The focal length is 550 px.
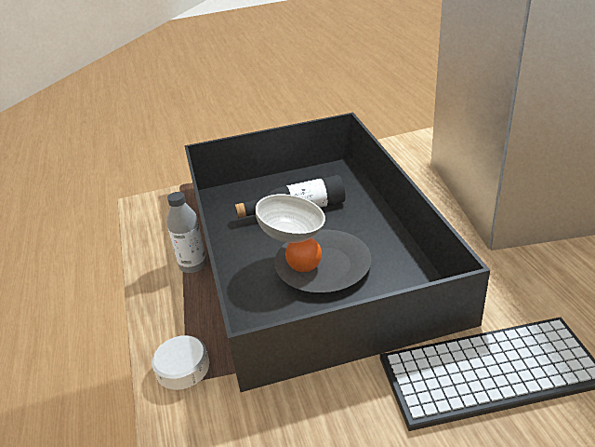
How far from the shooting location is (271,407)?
805mm

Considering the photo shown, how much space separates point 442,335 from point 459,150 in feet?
1.370

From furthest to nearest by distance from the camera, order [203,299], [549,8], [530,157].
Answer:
[203,299], [530,157], [549,8]

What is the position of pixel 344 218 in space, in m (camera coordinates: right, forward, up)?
(0.099, 1.160, 0.011)

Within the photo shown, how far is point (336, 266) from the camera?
1.032 metres

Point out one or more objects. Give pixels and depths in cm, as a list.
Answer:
- keyboard (488, 372): 80.6 cm
- plate (333, 265): 103.5 cm
- bowl (289, 218): 103.8 cm
- can (180, 362): 84.1 cm

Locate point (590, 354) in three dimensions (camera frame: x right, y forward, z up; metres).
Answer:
(0.435, 0.818, -0.194)

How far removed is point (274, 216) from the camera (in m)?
1.030

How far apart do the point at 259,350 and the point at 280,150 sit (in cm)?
61.9

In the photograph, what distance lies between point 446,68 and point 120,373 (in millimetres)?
1374

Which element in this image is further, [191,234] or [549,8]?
[191,234]

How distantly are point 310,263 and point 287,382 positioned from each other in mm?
231

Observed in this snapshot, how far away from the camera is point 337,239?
1084 millimetres

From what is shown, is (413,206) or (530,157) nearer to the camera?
(530,157)

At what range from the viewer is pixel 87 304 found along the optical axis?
2.086 meters

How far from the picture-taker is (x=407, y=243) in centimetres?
107.6

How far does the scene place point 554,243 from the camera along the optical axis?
1046 millimetres

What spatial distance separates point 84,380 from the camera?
179.2 centimetres
